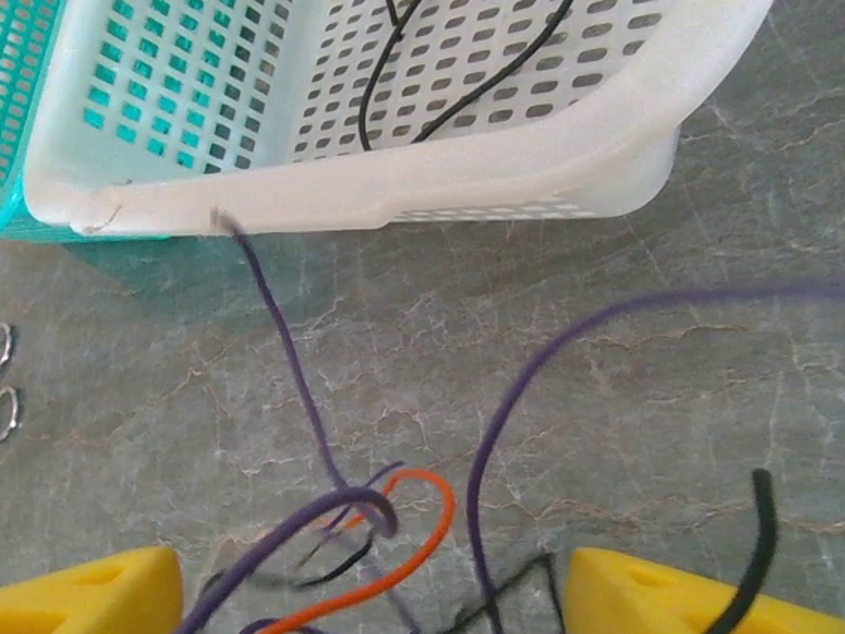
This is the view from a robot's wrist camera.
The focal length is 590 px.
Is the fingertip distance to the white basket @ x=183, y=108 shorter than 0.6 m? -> Yes
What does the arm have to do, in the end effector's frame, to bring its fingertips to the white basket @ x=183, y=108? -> 0.089 m left, 0.057 m up, 0.229 m forward
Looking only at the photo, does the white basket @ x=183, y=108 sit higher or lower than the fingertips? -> Higher
